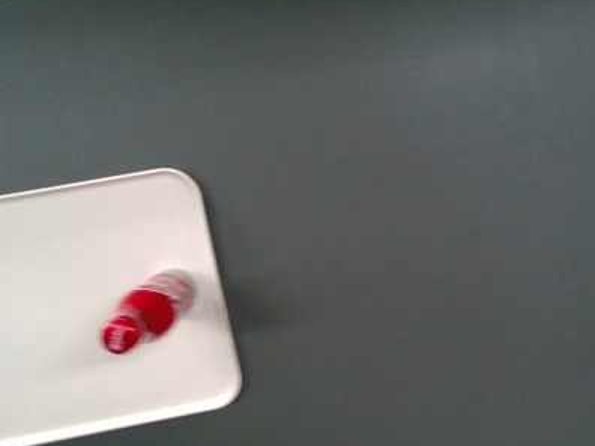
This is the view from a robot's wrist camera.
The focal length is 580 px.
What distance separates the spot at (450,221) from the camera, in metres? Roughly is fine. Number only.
0.62
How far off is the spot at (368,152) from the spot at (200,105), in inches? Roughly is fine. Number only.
7
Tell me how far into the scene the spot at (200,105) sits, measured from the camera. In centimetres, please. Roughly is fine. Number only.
62
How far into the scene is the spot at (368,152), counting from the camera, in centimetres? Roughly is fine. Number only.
62
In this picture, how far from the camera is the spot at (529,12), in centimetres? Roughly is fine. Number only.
61
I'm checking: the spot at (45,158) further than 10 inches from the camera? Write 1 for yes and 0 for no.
1
